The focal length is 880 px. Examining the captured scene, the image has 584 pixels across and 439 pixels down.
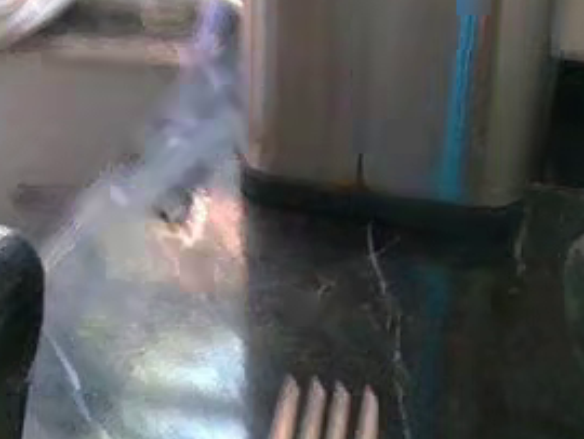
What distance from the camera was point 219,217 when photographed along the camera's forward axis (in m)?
0.312

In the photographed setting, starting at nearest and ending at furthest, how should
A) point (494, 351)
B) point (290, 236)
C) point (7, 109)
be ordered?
1. point (494, 351)
2. point (290, 236)
3. point (7, 109)

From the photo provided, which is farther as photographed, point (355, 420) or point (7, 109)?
point (7, 109)

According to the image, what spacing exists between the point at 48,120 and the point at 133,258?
0.282m

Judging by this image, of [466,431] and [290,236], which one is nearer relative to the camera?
[466,431]

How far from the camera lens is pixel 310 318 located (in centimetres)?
25.6

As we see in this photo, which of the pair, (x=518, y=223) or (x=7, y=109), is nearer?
(x=518, y=223)

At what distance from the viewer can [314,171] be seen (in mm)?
310

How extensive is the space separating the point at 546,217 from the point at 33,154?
13.94 inches

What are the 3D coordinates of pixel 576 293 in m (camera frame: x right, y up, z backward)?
(0.030, -0.008, -0.095)

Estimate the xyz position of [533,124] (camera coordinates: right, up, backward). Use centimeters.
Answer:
(7.8, 3.1, -29.1)

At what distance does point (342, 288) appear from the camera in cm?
27.1

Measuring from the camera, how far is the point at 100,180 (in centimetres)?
34.5

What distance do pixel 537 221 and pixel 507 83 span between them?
0.062 meters

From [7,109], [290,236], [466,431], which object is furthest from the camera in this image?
[7,109]

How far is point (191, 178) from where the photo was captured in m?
0.342

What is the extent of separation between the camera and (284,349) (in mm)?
242

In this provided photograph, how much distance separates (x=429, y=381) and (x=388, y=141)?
0.091 metres

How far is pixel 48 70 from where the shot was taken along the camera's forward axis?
0.517m

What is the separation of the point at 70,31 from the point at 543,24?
328mm

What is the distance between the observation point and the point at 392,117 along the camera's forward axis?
28.7 centimetres

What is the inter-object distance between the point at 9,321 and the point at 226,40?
1.401 ft

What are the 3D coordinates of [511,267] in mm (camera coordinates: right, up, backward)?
(70, -16, -287)
